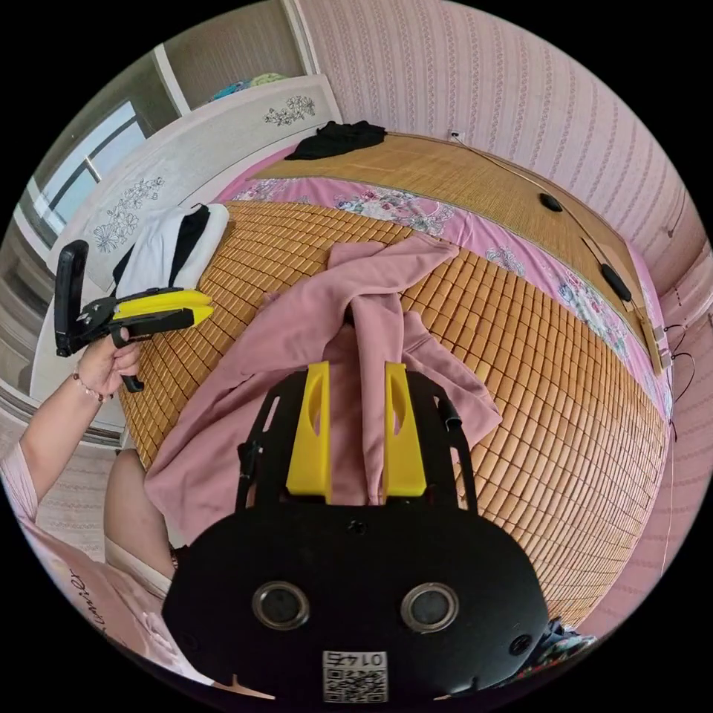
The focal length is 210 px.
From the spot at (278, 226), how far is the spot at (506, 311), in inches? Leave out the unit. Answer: 25.3
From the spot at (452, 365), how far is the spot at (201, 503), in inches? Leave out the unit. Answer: 20.2
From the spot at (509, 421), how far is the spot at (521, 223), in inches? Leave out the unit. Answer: 24.1
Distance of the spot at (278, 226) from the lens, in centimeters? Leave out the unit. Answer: 52.2
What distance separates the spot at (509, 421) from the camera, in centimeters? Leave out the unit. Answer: 27.9
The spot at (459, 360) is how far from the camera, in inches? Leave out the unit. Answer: 12.1
